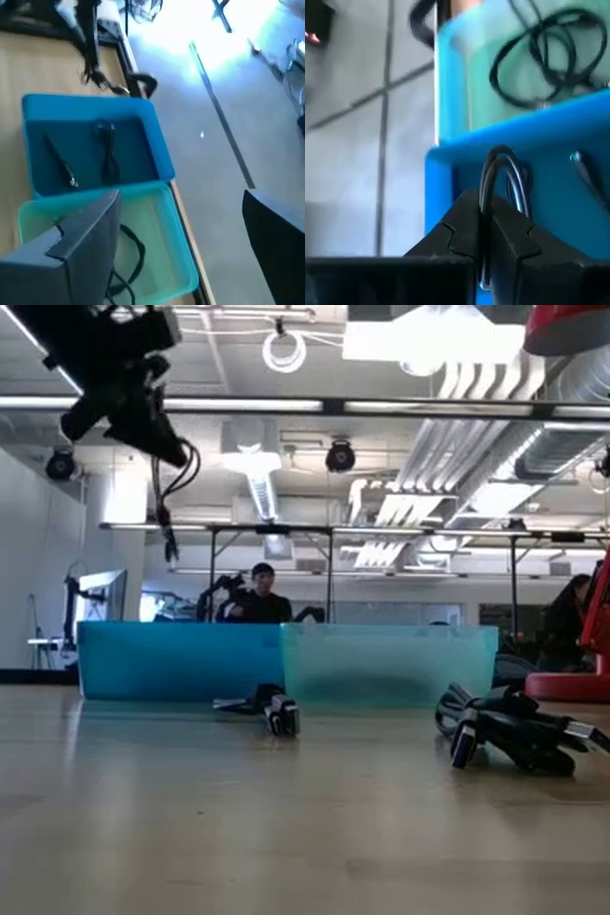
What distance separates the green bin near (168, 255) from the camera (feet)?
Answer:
1.7
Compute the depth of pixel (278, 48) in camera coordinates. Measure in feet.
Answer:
11.2
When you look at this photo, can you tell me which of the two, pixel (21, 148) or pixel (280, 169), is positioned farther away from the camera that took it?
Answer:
pixel (280, 169)
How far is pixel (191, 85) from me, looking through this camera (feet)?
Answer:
7.5
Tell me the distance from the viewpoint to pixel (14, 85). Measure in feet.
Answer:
1.8
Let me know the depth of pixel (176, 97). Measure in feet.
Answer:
6.9
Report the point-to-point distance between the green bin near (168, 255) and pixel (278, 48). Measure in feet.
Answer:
11.9
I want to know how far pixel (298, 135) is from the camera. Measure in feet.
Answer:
8.8
